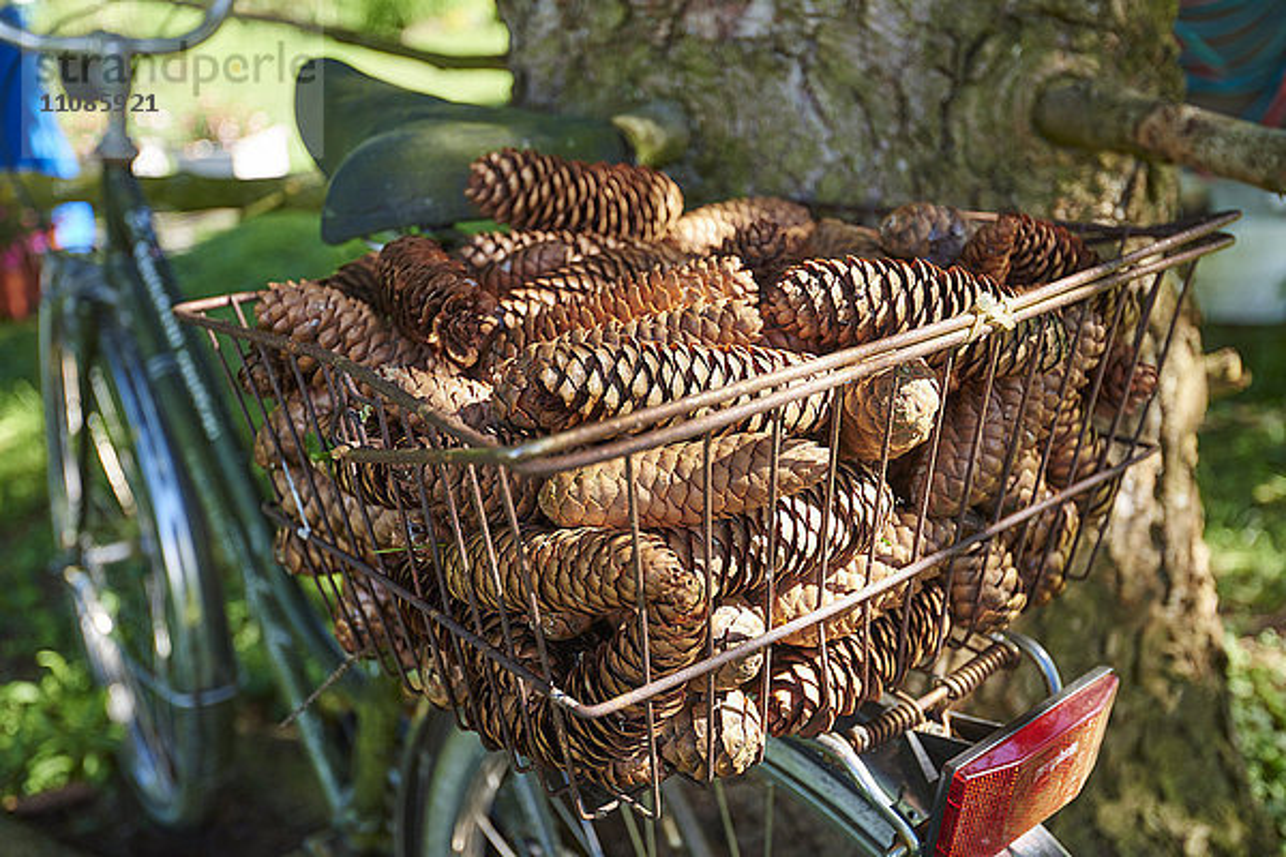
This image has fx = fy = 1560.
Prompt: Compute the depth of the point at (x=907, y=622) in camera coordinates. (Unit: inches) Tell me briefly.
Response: The camera is 31.1 inches from the point at (x=907, y=622).

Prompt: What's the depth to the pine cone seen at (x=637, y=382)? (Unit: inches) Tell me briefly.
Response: Around 26.9 inches.

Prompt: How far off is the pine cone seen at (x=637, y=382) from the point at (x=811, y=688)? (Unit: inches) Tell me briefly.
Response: Roughly 7.4 inches in a straight line.

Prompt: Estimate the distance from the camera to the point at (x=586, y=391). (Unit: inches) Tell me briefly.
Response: Roughly 26.6 inches from the viewpoint.

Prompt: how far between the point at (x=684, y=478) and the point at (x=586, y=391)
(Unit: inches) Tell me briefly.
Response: Roughly 2.4 inches in a straight line.

